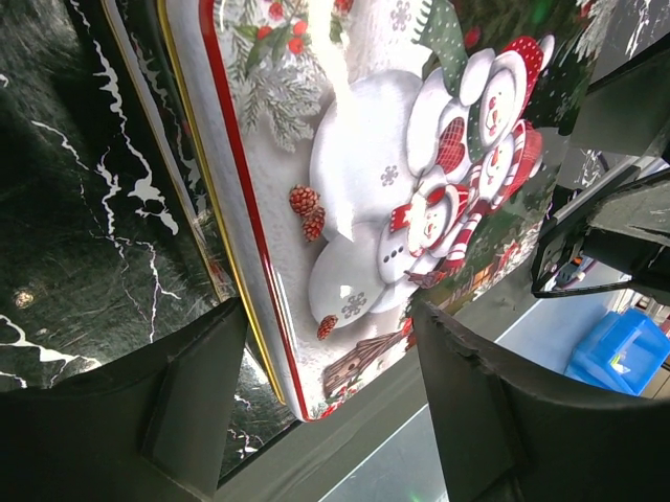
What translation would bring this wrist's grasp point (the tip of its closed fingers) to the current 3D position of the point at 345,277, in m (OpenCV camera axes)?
(0.005, -0.012, -0.016)

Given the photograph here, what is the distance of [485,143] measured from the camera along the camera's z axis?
0.478 feet

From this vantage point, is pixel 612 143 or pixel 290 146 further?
pixel 612 143

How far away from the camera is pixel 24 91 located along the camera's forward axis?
0.11 meters

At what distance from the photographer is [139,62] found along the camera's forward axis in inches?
4.98

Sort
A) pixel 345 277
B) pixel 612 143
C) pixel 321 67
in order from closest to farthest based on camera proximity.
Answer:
1. pixel 321 67
2. pixel 345 277
3. pixel 612 143

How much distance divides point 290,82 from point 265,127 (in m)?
0.01

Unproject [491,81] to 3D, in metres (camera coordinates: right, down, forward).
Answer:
(0.050, -0.056, 0.130)

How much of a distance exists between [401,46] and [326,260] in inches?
2.43

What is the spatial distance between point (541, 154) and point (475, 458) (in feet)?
0.46

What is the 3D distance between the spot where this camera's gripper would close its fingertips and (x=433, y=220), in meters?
0.05

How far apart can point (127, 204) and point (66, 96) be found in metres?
0.04

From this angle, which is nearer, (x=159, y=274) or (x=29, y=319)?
(x=29, y=319)

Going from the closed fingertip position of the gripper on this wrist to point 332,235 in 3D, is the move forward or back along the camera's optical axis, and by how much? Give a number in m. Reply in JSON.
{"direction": "back", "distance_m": 0.029}

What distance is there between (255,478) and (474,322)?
9.34 inches

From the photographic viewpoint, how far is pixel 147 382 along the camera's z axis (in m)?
0.07

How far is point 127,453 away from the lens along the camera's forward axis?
0.06m

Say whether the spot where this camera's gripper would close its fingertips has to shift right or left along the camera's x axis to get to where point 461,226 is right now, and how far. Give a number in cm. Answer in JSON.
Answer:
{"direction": "right", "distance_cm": 5.2}

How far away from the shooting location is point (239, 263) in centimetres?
11.3

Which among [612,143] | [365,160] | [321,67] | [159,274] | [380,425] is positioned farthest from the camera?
[380,425]

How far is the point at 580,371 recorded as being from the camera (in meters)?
0.76

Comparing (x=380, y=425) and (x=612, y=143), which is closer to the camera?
(x=612, y=143)

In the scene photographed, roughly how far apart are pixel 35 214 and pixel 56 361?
61mm

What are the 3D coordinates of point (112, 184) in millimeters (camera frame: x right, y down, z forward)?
(-77, -24, 140)

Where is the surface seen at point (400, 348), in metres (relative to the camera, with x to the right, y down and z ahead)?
(0.029, 0.043, 0.186)

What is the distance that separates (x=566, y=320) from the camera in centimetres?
62.3

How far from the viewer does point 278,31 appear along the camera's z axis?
0.08 m
